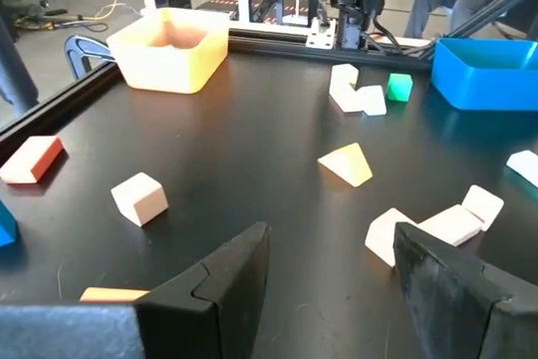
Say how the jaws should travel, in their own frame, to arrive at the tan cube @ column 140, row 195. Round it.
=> 6 inches to the left, then 2 inches down, then 6 inches forward.
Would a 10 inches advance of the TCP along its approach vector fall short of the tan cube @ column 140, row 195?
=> no
